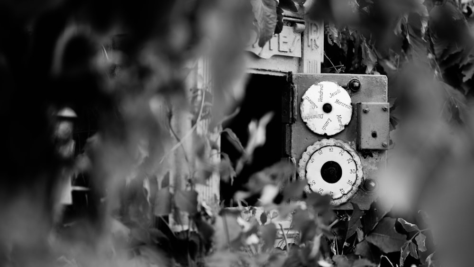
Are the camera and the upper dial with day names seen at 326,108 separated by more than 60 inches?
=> No
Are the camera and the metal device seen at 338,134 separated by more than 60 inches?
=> No
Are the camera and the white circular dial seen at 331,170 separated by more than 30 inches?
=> Yes
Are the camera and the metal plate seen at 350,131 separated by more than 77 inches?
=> No
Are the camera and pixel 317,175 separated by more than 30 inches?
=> Yes
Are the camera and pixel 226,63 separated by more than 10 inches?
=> Yes
